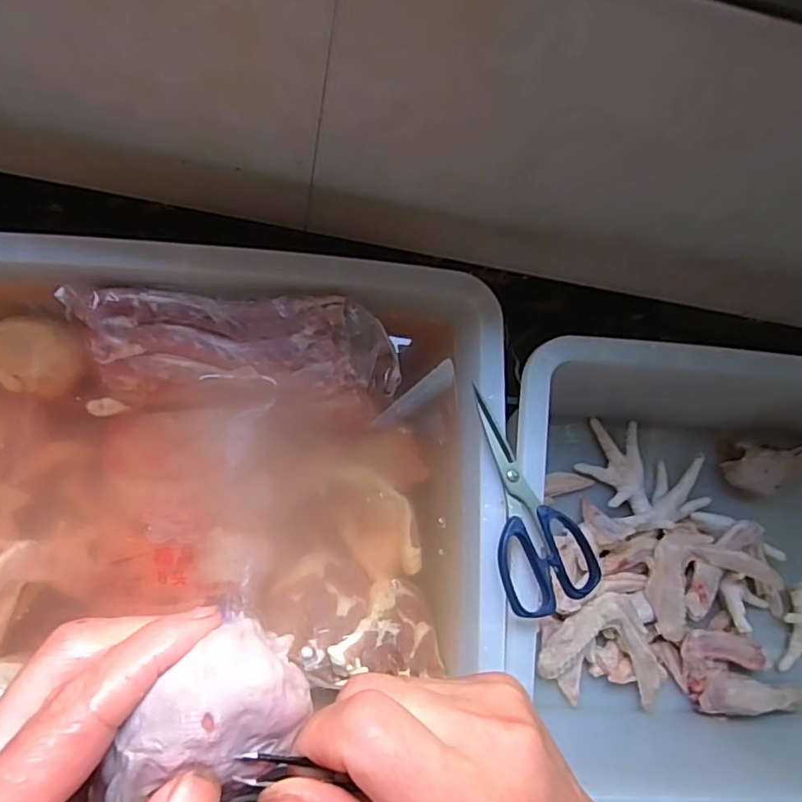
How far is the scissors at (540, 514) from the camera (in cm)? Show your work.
Opposite edges: (476, 386), (541, 618)
Real span across the view ≈ 18.9 cm
Apparent span = √((541 − 476)² + (618 − 386)²) = 241 px
Focal length ≈ 600 px
Distance from the camera = focal length × real span ÷ apparent span = 600 × 18.9 ÷ 241 = 47.1 cm
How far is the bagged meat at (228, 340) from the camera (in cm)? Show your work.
Opposite edges: (88, 347), (395, 347)
Real span across the view ≈ 25.5 cm
Apparent span = 395 − 88 = 307 px
Distance from the camera = focal length × real span ÷ apparent span = 600 × 25.5 ÷ 307 = 49.8 cm
